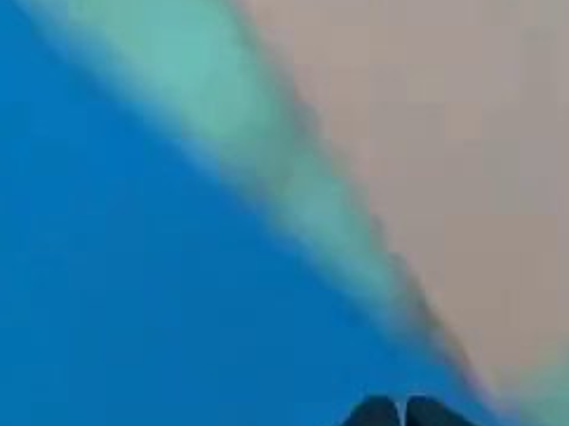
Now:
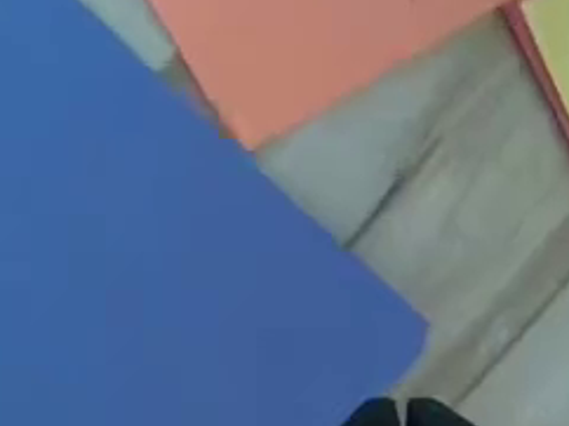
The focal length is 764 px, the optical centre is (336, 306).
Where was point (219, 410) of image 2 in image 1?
out of view
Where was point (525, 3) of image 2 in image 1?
out of view
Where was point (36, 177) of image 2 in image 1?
[268, 424]
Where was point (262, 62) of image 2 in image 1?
[502, 275]
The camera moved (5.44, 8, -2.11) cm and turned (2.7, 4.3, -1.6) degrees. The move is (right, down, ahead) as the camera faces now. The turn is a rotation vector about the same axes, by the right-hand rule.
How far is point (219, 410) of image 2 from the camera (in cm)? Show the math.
Match in image 1: out of view, so can't triangulate
Depth by eye ≈ 24.4 cm
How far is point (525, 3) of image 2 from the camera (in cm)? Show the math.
Match in image 1: out of view, so can't triangulate
Depth by eye ≈ 26.1 cm
